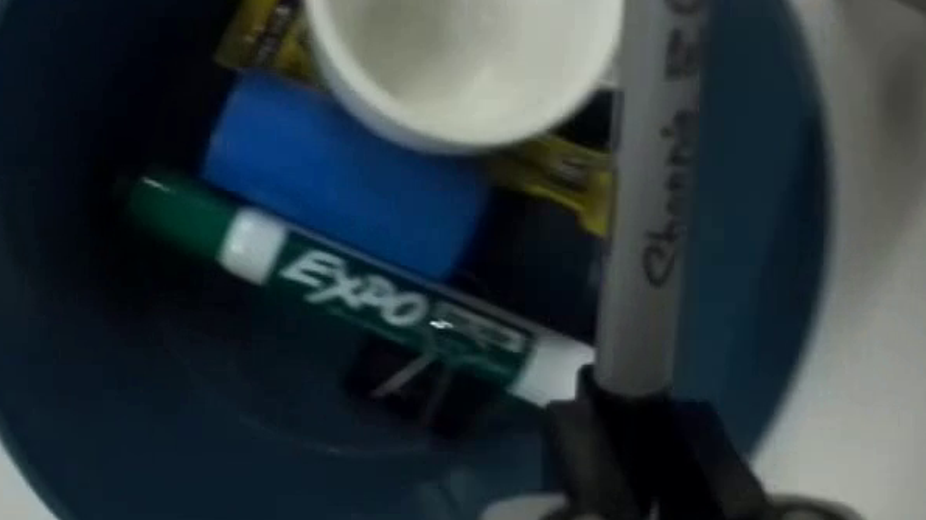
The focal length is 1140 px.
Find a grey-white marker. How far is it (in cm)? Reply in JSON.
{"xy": [664, 120], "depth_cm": 14.9}
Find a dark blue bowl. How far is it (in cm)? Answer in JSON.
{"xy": [194, 446], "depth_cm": 25.4}
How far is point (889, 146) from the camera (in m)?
0.303
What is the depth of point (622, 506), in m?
0.134
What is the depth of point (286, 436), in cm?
27.5
